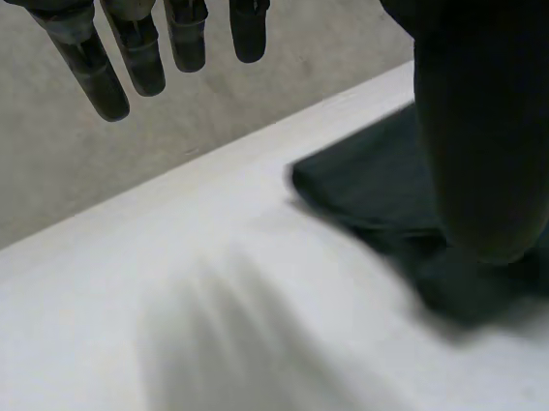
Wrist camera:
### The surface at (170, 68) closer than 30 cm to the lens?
no

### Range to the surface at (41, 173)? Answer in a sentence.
Relative to the camera, the surface at (41, 173) sits at a depth of 53.8 cm.

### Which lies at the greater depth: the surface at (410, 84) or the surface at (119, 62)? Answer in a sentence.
Of the surface at (410, 84) and the surface at (119, 62), the one with the larger depth is the surface at (410, 84).

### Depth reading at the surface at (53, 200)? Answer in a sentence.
The surface at (53, 200) appears at a camera distance of 55.2 cm.

